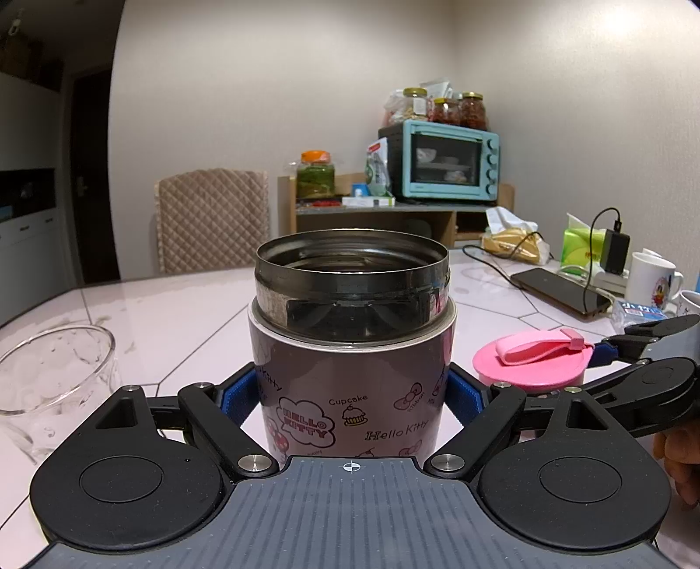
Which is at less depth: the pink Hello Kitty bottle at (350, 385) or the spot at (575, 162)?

the pink Hello Kitty bottle at (350, 385)

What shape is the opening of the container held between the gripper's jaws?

The opening is round.

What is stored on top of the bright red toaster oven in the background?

The oven is light blue, not red, and it has jars on top of it.

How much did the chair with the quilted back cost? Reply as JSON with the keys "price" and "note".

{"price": null, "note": "The photo does not show what the chair cost."}

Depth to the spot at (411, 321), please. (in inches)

roughly 3.8 inches

